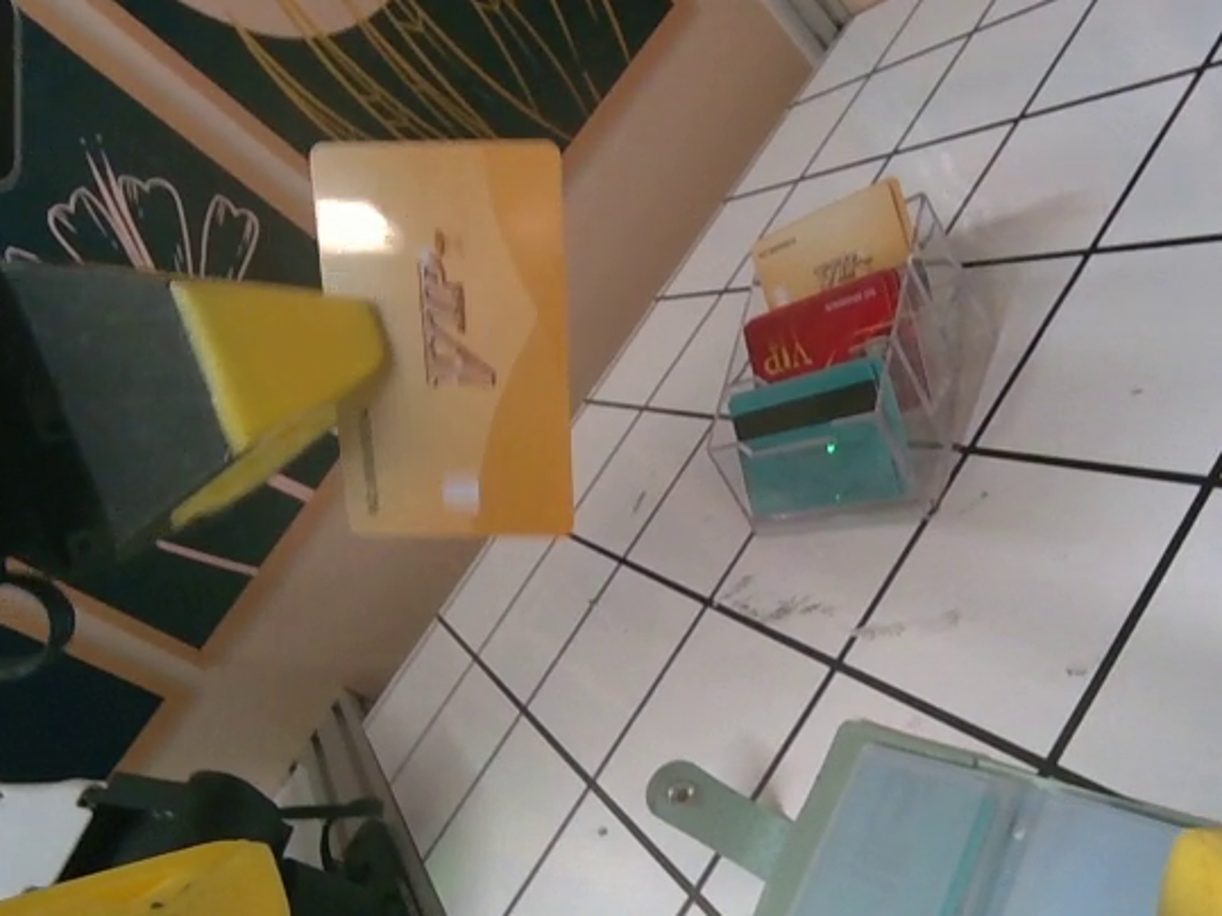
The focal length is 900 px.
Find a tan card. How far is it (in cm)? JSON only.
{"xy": [440, 232], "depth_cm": 19.0}
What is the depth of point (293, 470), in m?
0.68
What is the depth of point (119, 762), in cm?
66.5
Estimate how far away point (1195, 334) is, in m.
0.30
